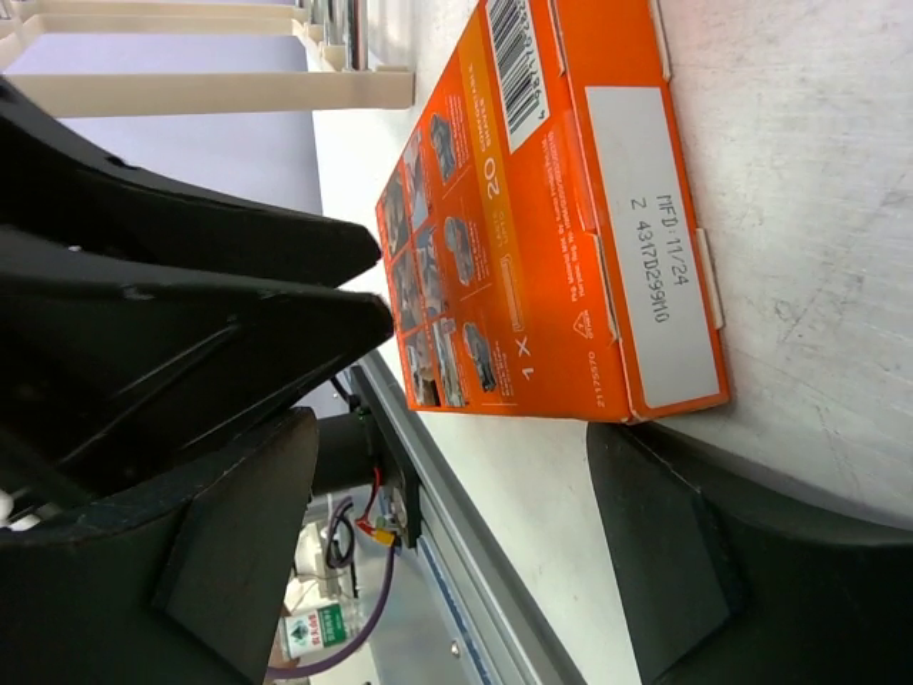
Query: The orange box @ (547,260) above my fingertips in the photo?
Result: Yes.
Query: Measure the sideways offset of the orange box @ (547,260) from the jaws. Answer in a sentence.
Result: To be in line with the orange box, the fingertips should slide 2 cm to the right.
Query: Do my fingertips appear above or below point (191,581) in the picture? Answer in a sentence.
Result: In the picture, the fingertips are above point (191,581).
